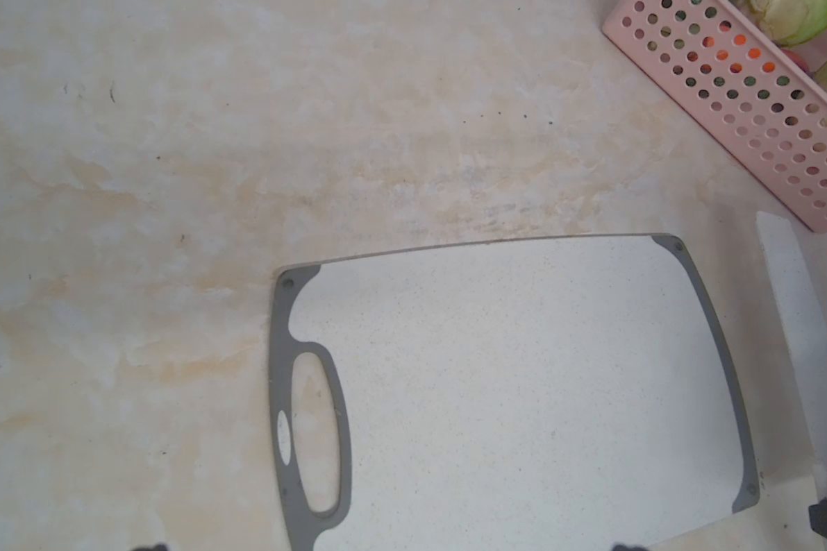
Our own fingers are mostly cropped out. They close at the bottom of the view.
Q1. how much do we shift the wrist sideways to center the fingers on the knife near (807, 345)
A1. right 31.0cm

Q2. In gripper-forward terms, how far away is the knife near (807, 345) from the tips?
A2. around 21.2cm

